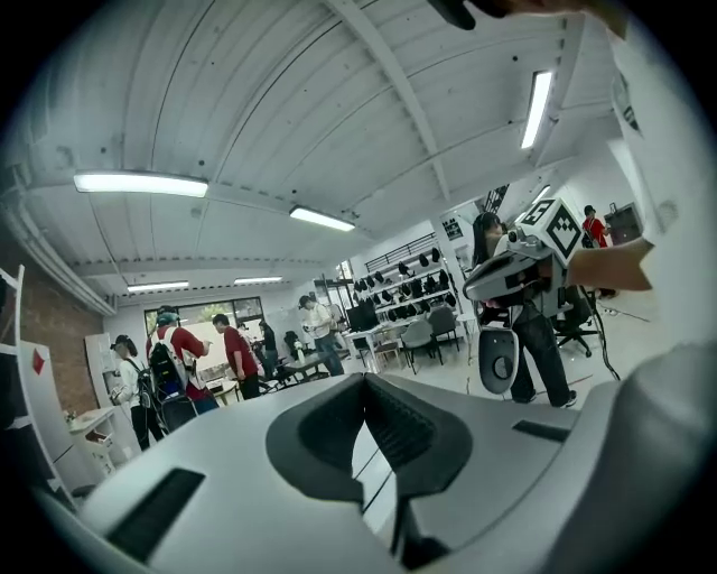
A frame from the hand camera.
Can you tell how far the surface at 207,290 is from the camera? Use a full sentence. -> In this image, the depth of the surface at 207,290 is roughly 3.95 meters.
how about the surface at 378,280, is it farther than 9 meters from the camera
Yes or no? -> no
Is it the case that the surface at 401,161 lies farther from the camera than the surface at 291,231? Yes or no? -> no
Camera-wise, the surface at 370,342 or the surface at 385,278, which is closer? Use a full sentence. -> The nearer to the camera, of the surface at 370,342 and the surface at 385,278, is the surface at 370,342.
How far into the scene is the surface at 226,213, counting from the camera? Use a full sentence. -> Looking through the camera, the surface at 226,213 is about 1.90 meters away.
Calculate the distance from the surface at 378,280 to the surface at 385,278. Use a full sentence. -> distance from the surface at 378,280 to the surface at 385,278 is roughly 0.18 meters
